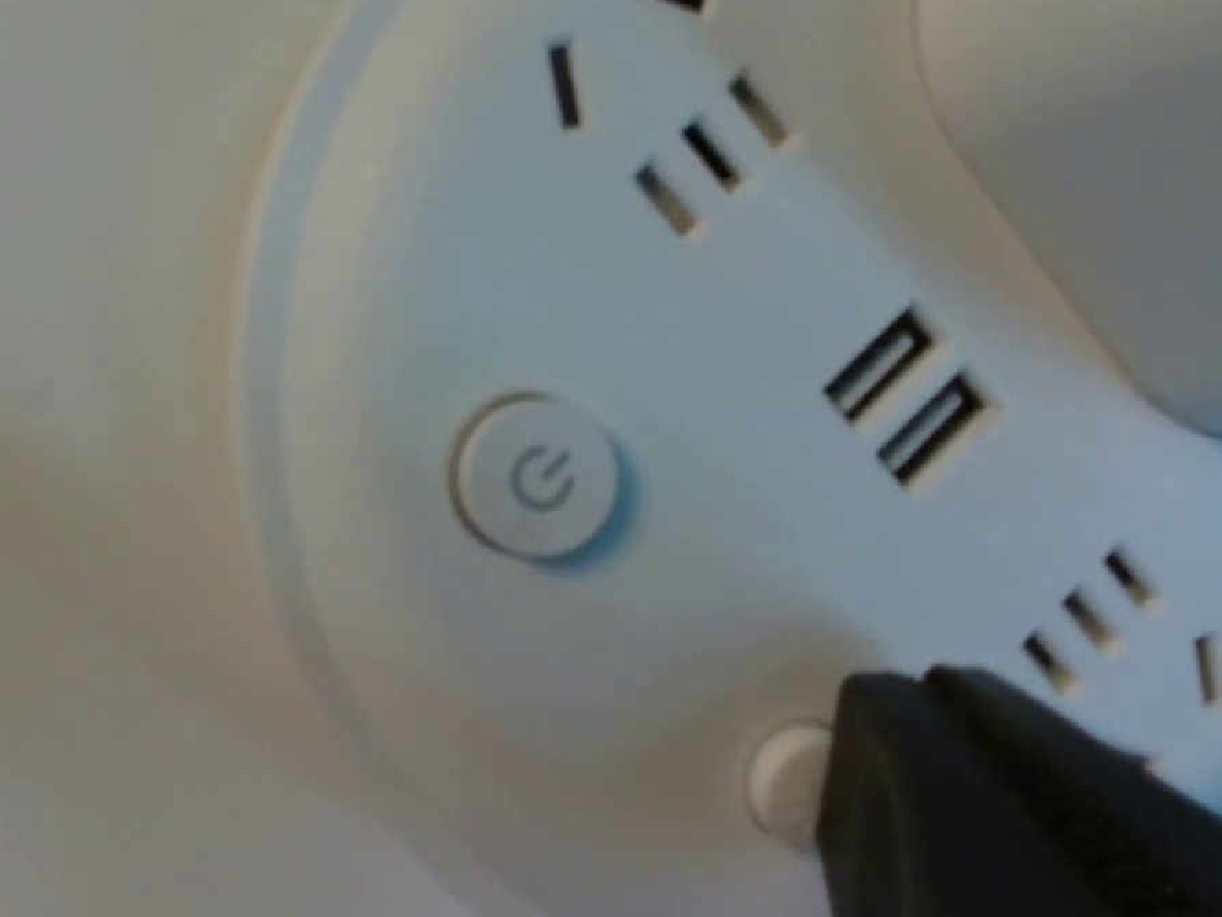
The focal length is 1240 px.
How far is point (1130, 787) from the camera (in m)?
0.096
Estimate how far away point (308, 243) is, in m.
0.111
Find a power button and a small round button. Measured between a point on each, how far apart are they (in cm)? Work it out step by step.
Power button: at (538, 478), depth ≈ 11.2 cm
Small round button: at (780, 781), depth ≈ 11.9 cm
Difference across the image ≈ 3.8 cm
Depth difference = 11.9 − 11.2 = 0.7 cm
Total distance = √(difference across the image² + depth difference²) = √(3.8² + 0.7²) = 3.9 cm
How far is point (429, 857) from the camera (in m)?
0.119
